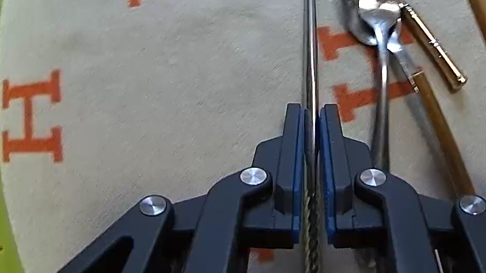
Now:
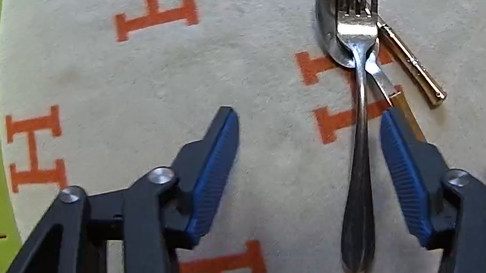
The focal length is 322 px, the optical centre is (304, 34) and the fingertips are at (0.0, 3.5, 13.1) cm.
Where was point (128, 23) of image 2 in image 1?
out of view
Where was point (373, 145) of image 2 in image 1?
[392, 126]
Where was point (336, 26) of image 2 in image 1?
[358, 3]
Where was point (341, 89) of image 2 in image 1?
[362, 66]
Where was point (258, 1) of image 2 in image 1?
out of view
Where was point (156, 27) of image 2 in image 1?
out of view
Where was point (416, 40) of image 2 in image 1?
[437, 23]
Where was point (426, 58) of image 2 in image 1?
[447, 42]
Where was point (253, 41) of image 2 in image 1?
[272, 13]
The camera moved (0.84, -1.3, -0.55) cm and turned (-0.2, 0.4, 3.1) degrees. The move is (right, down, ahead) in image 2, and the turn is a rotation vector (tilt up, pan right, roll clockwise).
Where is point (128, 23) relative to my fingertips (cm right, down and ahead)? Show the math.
Same point in image 1: out of view, so can't triangulate
Estimated depth ≈ 15.5 cm
Right of the camera ≈ -9.5 cm
Down from the camera ≈ -0.6 cm
From the fingertips = (right, down, depth) − fingertips = (-9.5, -0.6, 15.5) − (0.0, 3.5, 13.1) = (-9.5, -4.1, 2.4) cm
Would the fingertips close on that exact spot? no
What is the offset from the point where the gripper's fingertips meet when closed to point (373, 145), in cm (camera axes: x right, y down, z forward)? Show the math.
Same point in image 1: (392, 126)
Lens distortion: small
Without the rotation = (392, 126) rotated by (0.2, -0.4, -3.1) degrees = (394, 120)
Disparity in y = 120 − 145 = -25 px
Pixels from centre = 120 − 34 = 86 px
Depth = (focal length × move down − pixels from centre × move ahead) / disparity = (322 × (-1.3) − 86 × (-0.55)) / (-25) = (-418.6 − (-47.3)) / (-25) = -371.3 / (-25) = 14.9 cm
Right of the camera ≈ 3.4 cm
Down from the camera ≈ 5.4 cm
From the fingertips = (right, down, depth) − fingertips = (3.4, 5.4, 14.9) − (0.0, 3.5, 13.1) = (3.4, 1.9, 1.8) cm
Would the fingertips close on that exact spot? no
